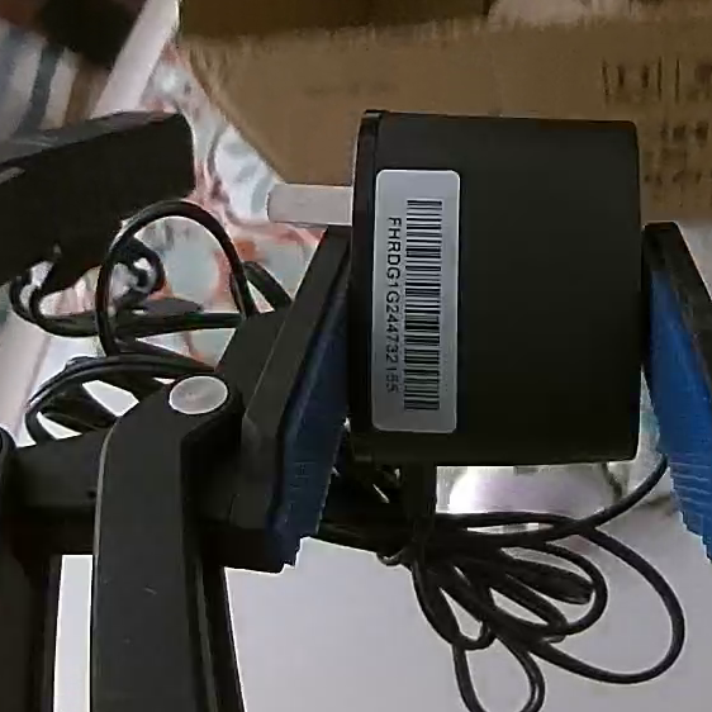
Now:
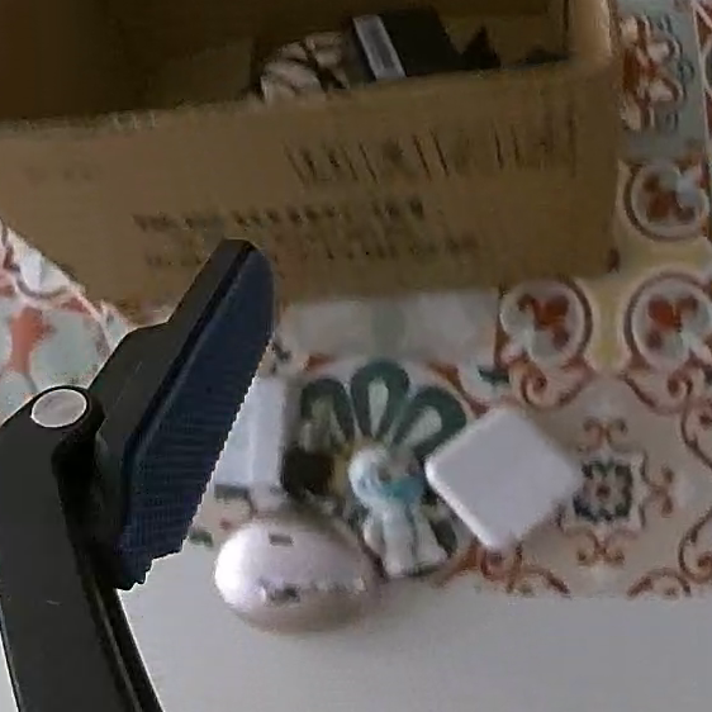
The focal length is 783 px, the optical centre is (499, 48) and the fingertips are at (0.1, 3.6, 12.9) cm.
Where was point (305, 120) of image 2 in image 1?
[628, 33]
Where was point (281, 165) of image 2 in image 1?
[593, 79]
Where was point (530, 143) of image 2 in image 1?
out of view
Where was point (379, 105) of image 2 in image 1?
[701, 20]
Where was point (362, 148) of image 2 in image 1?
[678, 64]
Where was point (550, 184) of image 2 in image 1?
out of view
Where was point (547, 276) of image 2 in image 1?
out of view
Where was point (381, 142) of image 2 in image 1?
[697, 59]
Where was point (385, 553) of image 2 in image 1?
[627, 480]
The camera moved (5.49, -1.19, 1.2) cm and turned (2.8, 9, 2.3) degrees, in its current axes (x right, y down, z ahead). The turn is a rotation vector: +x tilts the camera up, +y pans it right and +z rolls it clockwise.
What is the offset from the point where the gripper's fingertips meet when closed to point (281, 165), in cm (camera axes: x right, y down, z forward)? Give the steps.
Match in image 1: (593, 79)
Lens distortion: small
With the camera's turn undone = (593, 79) rotated by (-2.8, -9, -2.3) degrees = (472, 116)
Shift in x = 472 - 281 = 191 px
Pixels from centre = 472 - 499 = -27 px
Depth = (focal length * move right - pixels from centre * move ahead) / shift = (783 * 5.49 - (-27) * 1.2) / 191 = (4298.67 - (-32.4)) / 191 = 4331.07 / 191 = 22.7 cm
Right of the camera ~ -6.6 cm
Down from the camera ~ 3.5 cm
Offset = (right, down, depth) - fingertips = (-6.6, 3.5, 22.7) - (0.1, 3.6, 12.9) = (-6.7, -0.1, 9.8) cm
Would closing now pinch that exact spot? no
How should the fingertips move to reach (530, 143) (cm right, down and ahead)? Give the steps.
Match in image 1: out of view, so can't triangulate
Estimated depth ~ 22.1 cm
Right of the camera = (x - centre x) * depth / focal length = (530 - 499) * 22.1 / 783 = 0.9 cm
Down from the camera = (y - centre y) * depth / focal length = (143 - 48) * 22.1 / 783 = 2.7 cm
Offset = (right, down, depth) - fingertips = (0.9, 2.7, 22.1) - (0.1, 3.6, 12.9) = (0.8, -0.9, 9.2) cm
Would closing now pinch that exact spot? no
